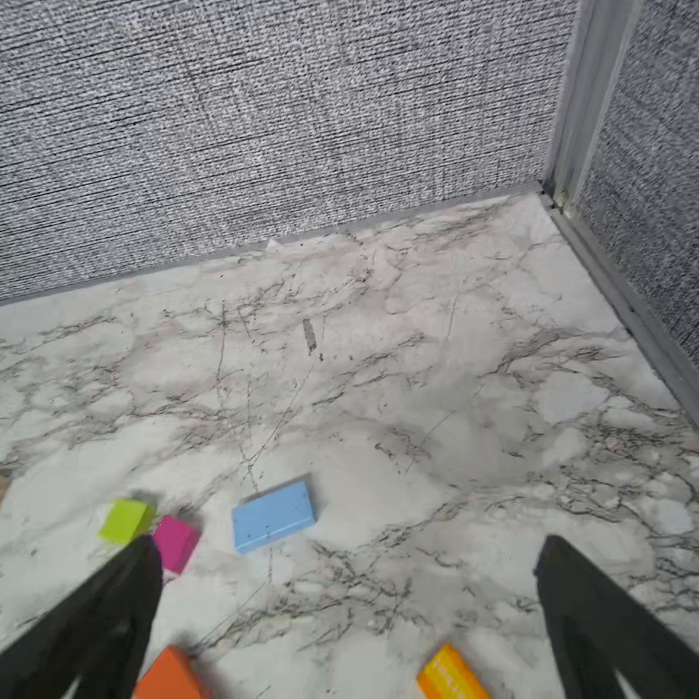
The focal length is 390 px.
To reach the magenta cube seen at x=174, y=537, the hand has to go left.
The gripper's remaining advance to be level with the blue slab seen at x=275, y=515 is 143 mm.
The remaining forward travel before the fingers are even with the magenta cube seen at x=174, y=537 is 138 mm.
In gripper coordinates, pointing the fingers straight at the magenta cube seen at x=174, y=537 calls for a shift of 130 mm to the left and 171 mm down.
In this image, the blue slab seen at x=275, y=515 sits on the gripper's left.
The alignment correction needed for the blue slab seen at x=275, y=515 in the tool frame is 54 mm to the left and 156 mm down.
